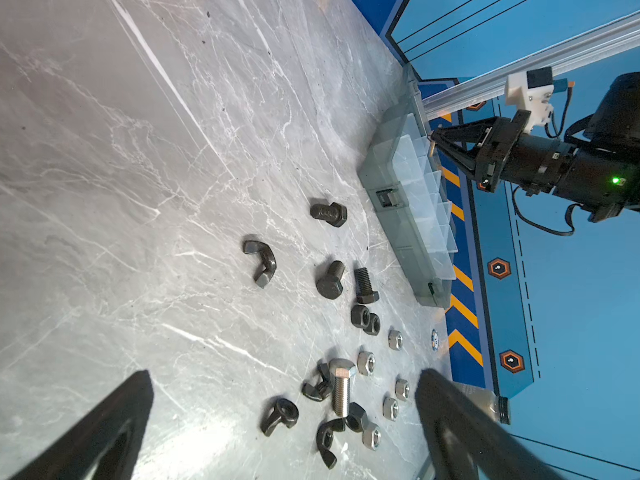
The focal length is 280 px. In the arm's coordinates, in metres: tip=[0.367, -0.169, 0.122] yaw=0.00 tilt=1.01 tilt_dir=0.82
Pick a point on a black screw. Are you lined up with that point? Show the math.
Black screw: pixel (330, 287)
Going straight down, the gripper lands at: (147, 346)
Gap right in the picture ≈ 0.172 m
Gap up in the picture ≈ 0.033 m
Picture right, in the arm's axes = (cos(yaw), sin(yaw)) = (cos(0.00), sin(0.00)) = (1.000, 0.000)
Picture up, in the arm's axes = (-sin(yaw), cos(yaw)) = (0.000, 1.000)
Move = gap right · picture right + gap up · picture up = 0.172 · (1.000, 0.000) + 0.033 · (0.000, 1.000) = (0.172, 0.033) m
New position = tip + move = (0.367, -0.169) + (0.172, 0.033) = (0.539, -0.136) m
Length of the move = √(0.172² + 0.033²) = 0.175 m
Lined up (within 0.02 m)? 0.175 ≥ 0.02, so no
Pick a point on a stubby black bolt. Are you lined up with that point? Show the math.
Stubby black bolt: pixel (332, 213)
Going straight down, the gripper lands at: (147, 346)
Gap right in the picture ≈ 0.177 m
Gap up in the picture ≈ 0.106 m
Picture right, in the arm's axes = (cos(yaw), sin(yaw)) = (cos(0.00), sin(0.00)) = (1.000, 0.000)
Picture up, in the arm's axes = (-sin(yaw), cos(yaw)) = (0.000, 1.000)
Move = gap right · picture right + gap up · picture up = 0.177 · (1.000, 0.000) + 0.106 · (0.000, 1.000) = (0.177, 0.106) m
New position = tip + move = (0.367, -0.169) + (0.177, 0.106) = (0.544, -0.063) m
Length of the move = √(0.177² + 0.106²) = 0.206 m
Lined up (within 0.02 m)? 0.206 ≥ 0.02, so no
